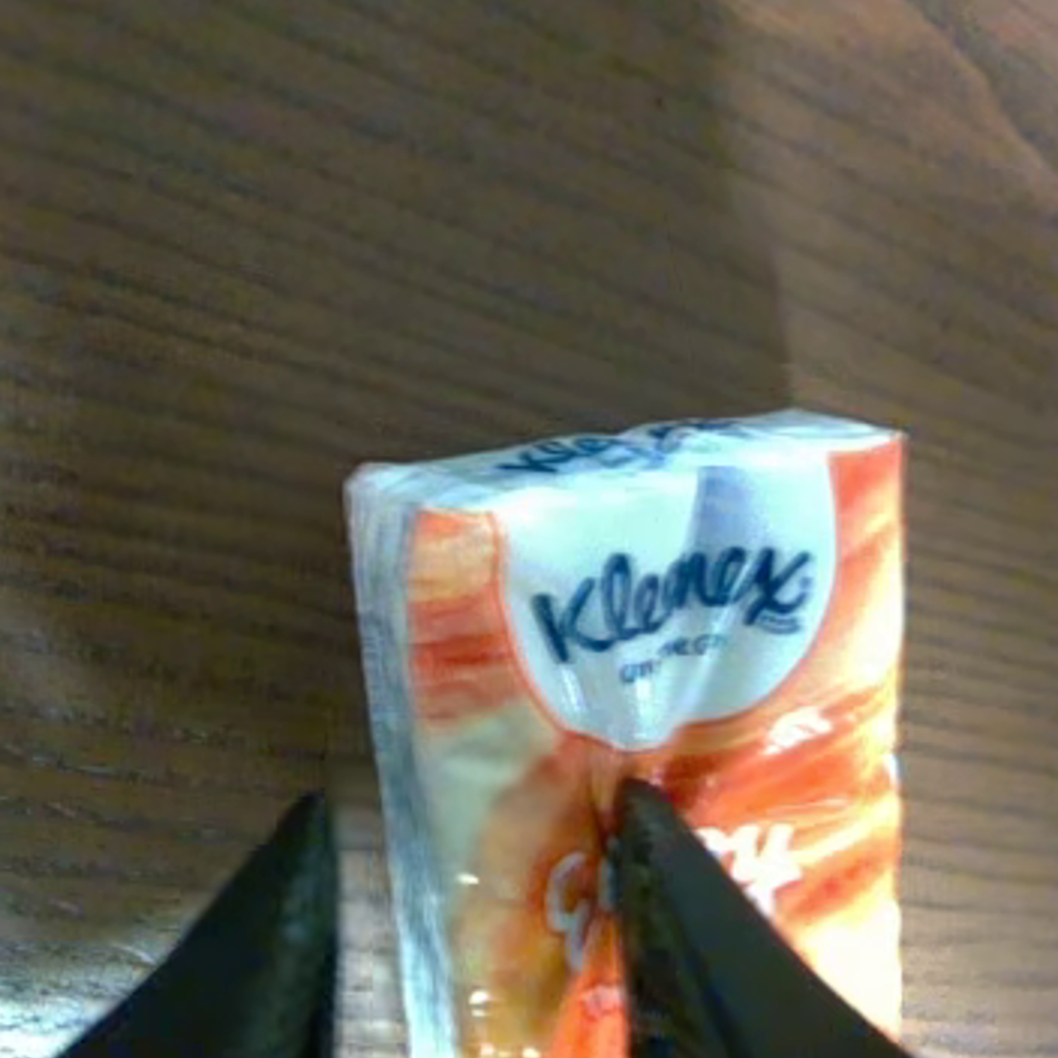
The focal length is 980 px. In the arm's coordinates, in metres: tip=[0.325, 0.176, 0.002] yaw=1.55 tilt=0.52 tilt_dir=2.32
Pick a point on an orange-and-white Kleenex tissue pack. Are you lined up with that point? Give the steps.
Orange-and-white Kleenex tissue pack: at (665, 692)
Spot straight below the gripper: (458, 879)
Offset right in the picture ≈ 0.017 m
Offset up in the picture ≈ 0.019 m
Picture right, in the arm's axes = (cos(yaw), sin(yaw)) = (cos(1.55), sin(1.55)) = (0.021, 1.000)
Picture up, in the arm's axes = (-sin(yaw), cos(yaw)) = (-1.000, 0.021)
Move = offset right * picture right + offset up * picture up = 0.017 * (0.021, 1.000) + 0.019 * (-1.000, 0.021) = (-0.019, 0.017) m
New position = tip + move = (0.325, 0.176) + (-0.019, 0.017) = (0.306, 0.193) m
Length of the move = sqrt((-0.019)^2 + 0.017^2) = 0.025 m
Lined up (within 0.02 m)? 0.025 >= 0.02, so no
